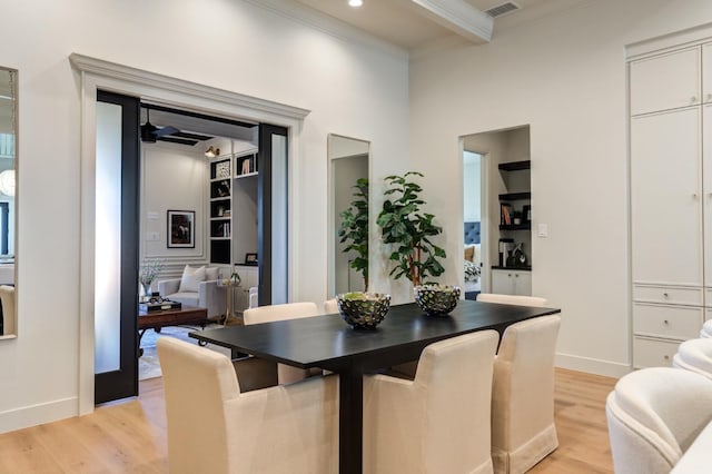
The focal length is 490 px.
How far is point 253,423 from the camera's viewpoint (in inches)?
65.5

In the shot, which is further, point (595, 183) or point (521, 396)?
point (595, 183)

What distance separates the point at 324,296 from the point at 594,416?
255 centimetres

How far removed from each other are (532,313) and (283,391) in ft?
5.51

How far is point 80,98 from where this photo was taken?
322 cm

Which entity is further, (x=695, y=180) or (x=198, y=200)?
(x=198, y=200)

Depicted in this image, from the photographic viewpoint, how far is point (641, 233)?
4.00m

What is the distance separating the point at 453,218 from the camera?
5.34 m

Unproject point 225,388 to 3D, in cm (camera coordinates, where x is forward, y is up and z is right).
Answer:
(161, -50, -43)

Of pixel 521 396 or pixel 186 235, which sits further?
pixel 186 235

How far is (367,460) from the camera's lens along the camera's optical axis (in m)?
1.96

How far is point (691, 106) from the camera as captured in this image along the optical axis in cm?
375

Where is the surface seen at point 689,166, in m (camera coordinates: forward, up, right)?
(3.76, 0.55, 2.58)

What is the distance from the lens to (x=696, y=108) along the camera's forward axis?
12.2ft

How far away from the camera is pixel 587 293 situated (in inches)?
169

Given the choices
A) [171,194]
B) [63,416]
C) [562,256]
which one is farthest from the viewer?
[171,194]

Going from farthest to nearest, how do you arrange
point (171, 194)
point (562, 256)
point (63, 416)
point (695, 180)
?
point (171, 194), point (562, 256), point (695, 180), point (63, 416)

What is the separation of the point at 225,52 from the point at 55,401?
2.85 metres

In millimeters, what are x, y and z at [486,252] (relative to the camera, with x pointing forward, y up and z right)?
(6258, -194, 1685)

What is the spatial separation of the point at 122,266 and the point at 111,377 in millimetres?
780

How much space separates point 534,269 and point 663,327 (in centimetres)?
116

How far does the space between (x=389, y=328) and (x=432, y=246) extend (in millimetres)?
3090

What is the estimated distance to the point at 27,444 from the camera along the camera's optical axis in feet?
9.02
